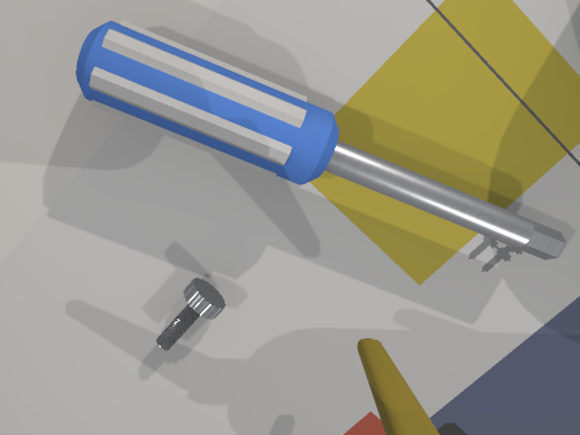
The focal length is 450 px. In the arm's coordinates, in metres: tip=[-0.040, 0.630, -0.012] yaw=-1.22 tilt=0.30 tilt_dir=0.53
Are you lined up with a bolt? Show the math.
Bolt: pixel (199, 305)
Spot straight below the gripper: (181, 304)
Error right in the picture: about 0.007 m
Error up in the picture: about 0.006 m
Picture right, in the arm's axes = (cos(yaw), sin(yaw)) = (cos(-1.22), sin(-1.22)) = (0.344, -0.939)
Picture up, in the arm's axes = (-sin(yaw), cos(yaw)) = (0.939, 0.344)
Move = error right * picture right + error up * picture up = 0.007 * (0.344, -0.939) + 0.006 * (0.939, 0.344) = (0.008, -0.005) m
New position = tip + move = (-0.040, 0.630) + (0.008, -0.005) = (-0.032, 0.625) m
Length of the move = sqrt(0.008^2 + (-0.005)^2) = 0.009 m
Lined up (within 0.02 m)? 0.009 < 0.02, so yes
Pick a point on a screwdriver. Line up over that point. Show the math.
Screwdriver: pixel (267, 128)
Spot straight below the gripper: (181, 304)
Error right in the picture: about 0.022 m
Error up in the picture: about 0.055 m
Picture right, in the arm's axes = (cos(yaw), sin(yaw)) = (cos(-1.22), sin(-1.22)) = (0.344, -0.939)
Picture up, in the arm's axes = (-sin(yaw), cos(yaw)) = (0.939, 0.344)
Move = error right * picture right + error up * picture up = 0.022 * (0.344, -0.939) + 0.055 * (0.939, 0.344) = (0.059, -0.002) m
New position = tip + move = (-0.040, 0.630) + (0.059, -0.002) = (0.019, 0.628) m
Length of the move = sqrt(0.059^2 + (-0.002)^2) = 0.059 m
Lined up before the move (within 0.02 m)? 0.059 >= 0.02, so no
